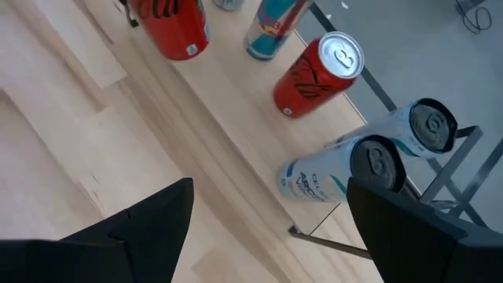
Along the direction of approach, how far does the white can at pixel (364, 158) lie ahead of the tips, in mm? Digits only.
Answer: 96
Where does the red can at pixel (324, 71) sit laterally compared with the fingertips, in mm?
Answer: 66 right
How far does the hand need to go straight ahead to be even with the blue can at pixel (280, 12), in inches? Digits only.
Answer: 8.7
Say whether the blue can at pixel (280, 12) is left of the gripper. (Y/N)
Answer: N
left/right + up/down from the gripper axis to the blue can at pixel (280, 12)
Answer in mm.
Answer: 24 right and 92 up
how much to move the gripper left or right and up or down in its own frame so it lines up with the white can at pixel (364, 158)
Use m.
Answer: 0.084 right and 0.030 down
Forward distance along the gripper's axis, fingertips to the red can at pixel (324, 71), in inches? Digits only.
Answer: 6.8
